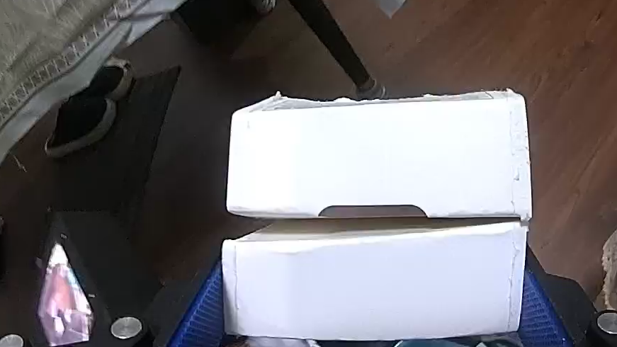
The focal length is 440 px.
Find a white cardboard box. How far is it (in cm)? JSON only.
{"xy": [433, 154], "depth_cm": 10.1}
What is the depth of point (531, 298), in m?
0.09
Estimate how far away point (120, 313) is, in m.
0.12
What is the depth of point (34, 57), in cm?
32.5
